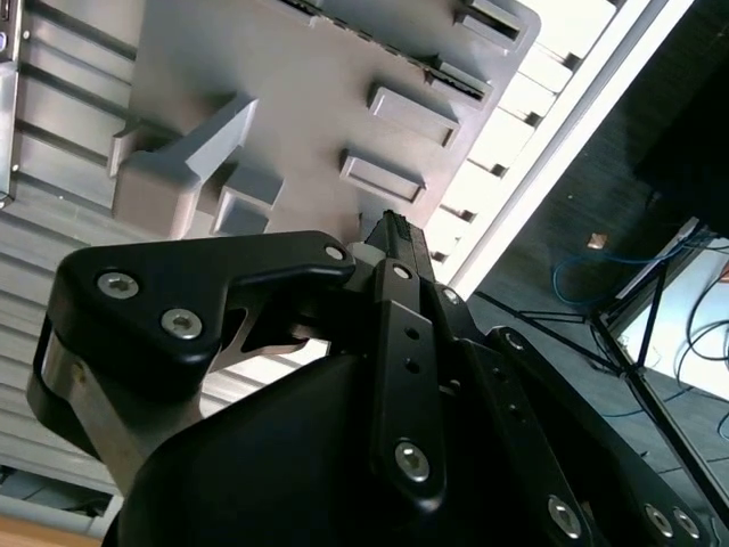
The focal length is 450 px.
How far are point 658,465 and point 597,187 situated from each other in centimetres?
136.0

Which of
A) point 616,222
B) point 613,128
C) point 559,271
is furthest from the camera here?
point 559,271

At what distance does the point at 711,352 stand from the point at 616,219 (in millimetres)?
511

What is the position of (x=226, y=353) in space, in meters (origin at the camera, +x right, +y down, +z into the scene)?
(-0.030, 0.018, 0.099)

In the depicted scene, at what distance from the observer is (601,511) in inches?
3.33

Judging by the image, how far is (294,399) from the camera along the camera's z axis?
0.247ft

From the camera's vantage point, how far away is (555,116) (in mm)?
297

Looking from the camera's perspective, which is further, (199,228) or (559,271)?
(559,271)

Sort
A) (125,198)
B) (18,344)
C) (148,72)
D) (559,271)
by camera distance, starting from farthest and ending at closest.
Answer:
(559,271) → (18,344) → (148,72) → (125,198)

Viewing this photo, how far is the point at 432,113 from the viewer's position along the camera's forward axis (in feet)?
0.916

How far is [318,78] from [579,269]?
1.261 meters

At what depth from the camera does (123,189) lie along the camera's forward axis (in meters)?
0.173

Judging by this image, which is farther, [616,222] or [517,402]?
[616,222]

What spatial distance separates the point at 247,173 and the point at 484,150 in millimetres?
162

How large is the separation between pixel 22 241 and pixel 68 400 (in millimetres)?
347

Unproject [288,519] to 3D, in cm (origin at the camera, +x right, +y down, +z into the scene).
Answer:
(-1.0, 3.2, 5.8)

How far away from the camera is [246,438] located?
0.065 metres

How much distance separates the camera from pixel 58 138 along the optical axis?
31.0 centimetres

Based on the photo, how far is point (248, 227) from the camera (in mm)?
315

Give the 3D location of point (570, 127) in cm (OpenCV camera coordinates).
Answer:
(14.0, -9.6, 30.2)

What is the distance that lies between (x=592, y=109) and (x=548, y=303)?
1.220 m

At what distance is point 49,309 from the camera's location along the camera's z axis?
0.255 feet

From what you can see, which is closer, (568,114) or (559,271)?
(568,114)
